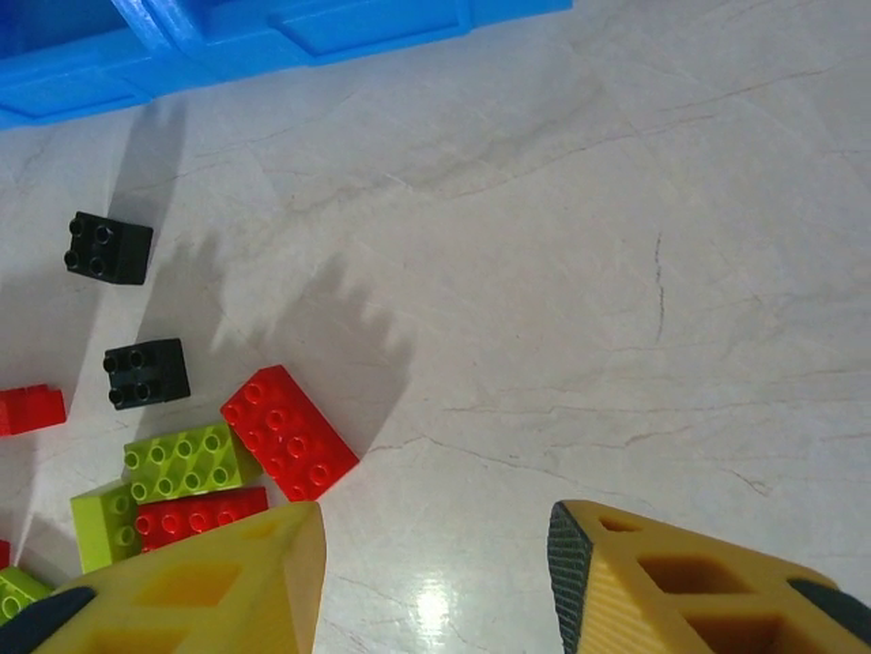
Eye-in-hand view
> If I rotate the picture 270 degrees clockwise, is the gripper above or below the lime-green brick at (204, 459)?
Above.
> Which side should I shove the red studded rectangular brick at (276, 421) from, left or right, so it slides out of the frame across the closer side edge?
Right.
